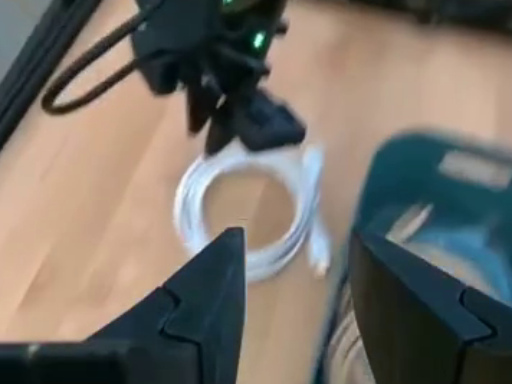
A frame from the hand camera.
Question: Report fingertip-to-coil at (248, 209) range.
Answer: approximately 0.389m

